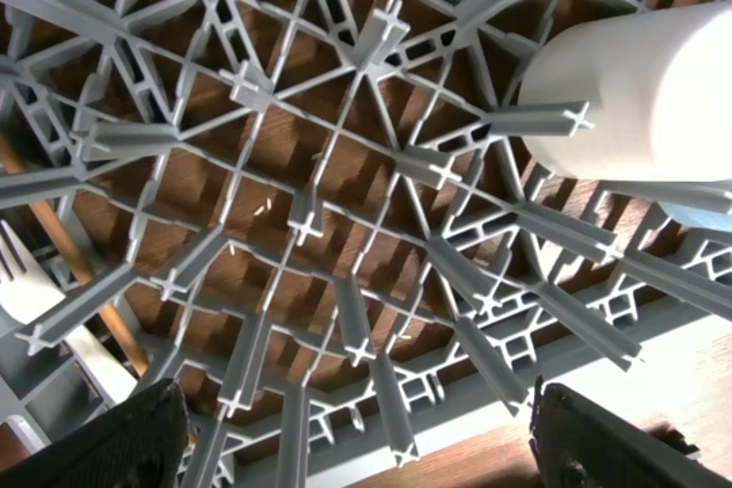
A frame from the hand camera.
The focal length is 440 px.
Query: If I want the fingers aimed exactly at the white cup near 682,73, how do I shift them without going forward? No need to be exact.
Result: Correction is 10 cm to the right and 6 cm up.
Query: Should the end effector go left or right so it's aligned with the fork?
Result: left
Query: The fork: still ahead of the fingertips after they advance 17 cm in the direction they face?
Result: Nope.
Query: Robot self-check: advance 4 cm in gripper direction; still short of the white cup near 682,73?
Result: Yep.
